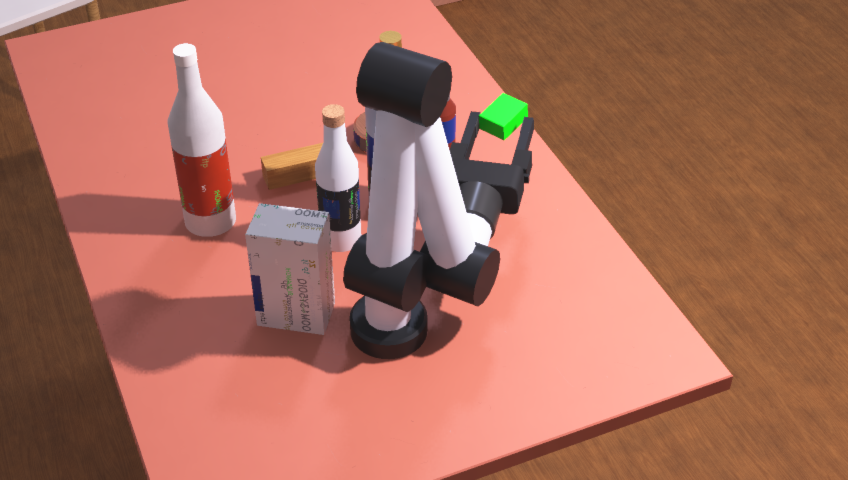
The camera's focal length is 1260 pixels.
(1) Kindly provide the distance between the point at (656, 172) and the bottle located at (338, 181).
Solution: 151cm
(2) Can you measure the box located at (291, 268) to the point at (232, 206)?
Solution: 26cm
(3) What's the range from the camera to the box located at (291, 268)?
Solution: 162cm
